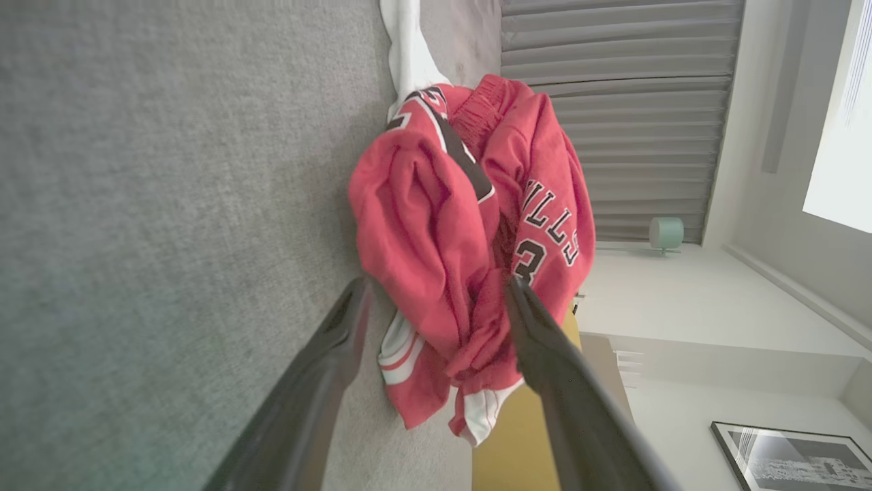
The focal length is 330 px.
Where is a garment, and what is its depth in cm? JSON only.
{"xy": [467, 191], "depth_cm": 13.1}
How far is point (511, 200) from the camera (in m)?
0.179
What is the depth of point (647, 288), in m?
2.433
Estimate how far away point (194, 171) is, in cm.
8.5
